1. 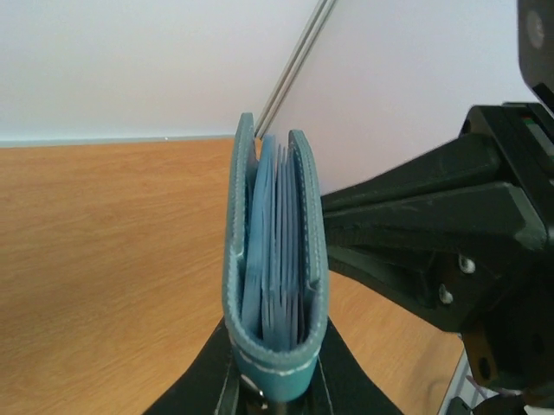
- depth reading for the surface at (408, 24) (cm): 69.4
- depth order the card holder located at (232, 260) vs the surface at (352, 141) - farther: surface at (352, 141)
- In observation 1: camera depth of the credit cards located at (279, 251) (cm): 6.7
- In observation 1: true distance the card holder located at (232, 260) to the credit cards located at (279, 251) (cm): 1.0
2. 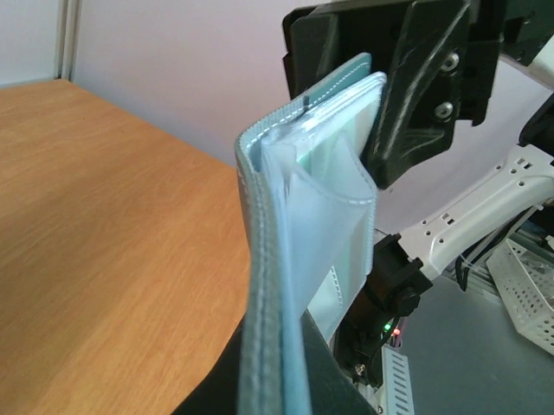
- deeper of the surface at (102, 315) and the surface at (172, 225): surface at (172, 225)
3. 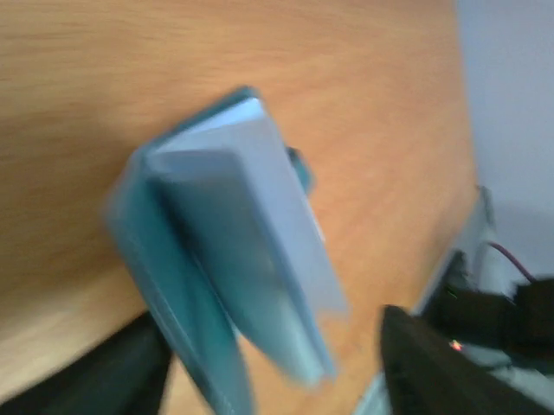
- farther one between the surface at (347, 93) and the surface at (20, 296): surface at (347, 93)
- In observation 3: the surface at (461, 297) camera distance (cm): 37.3
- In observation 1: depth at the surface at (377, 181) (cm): 12.3
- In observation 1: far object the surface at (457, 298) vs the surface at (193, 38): surface at (193, 38)
